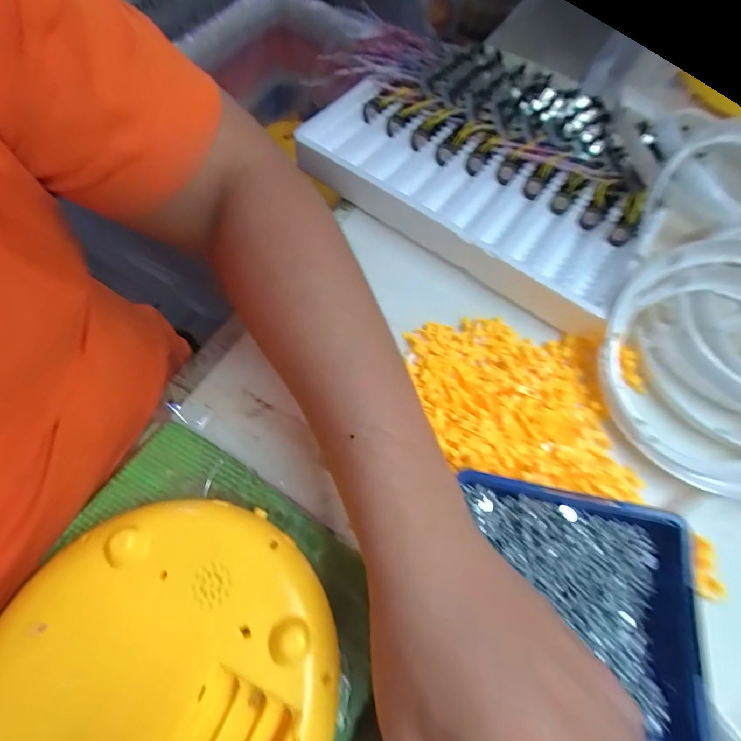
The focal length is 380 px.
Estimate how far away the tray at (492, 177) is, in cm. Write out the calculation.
Edges: (324, 57), (639, 228)
True size ~ 38.4 cm
Apparent size = sqrt((639 - 324)**2 + (228 - 57)**2) = 358 px
Distance from the camera = focal length * true size / apparent size = 380 * 38.4 / 358 = 40.8 cm
